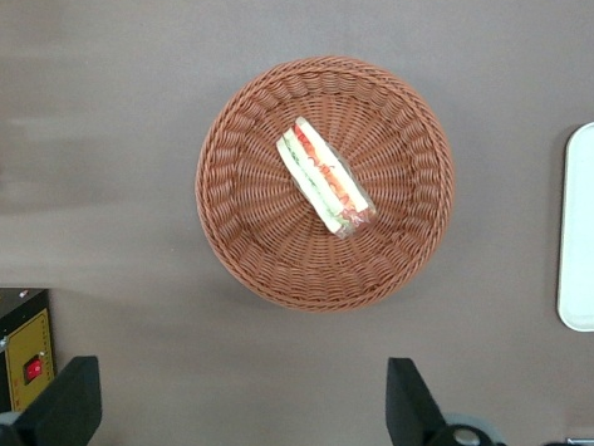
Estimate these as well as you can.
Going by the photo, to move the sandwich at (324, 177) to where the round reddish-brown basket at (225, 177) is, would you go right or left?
left
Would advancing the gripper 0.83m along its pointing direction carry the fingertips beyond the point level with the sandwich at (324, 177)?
yes
